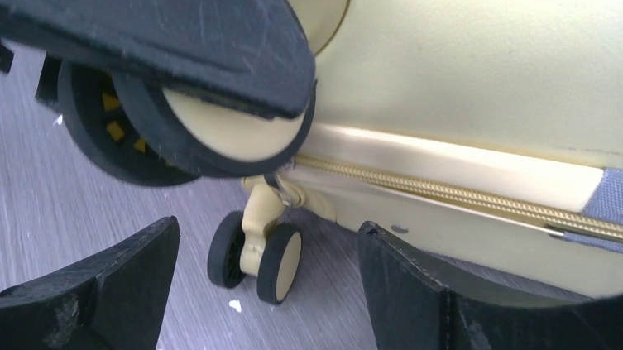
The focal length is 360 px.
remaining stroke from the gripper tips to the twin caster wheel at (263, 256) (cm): 2.9
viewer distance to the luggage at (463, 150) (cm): 12.1
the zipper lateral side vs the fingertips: right
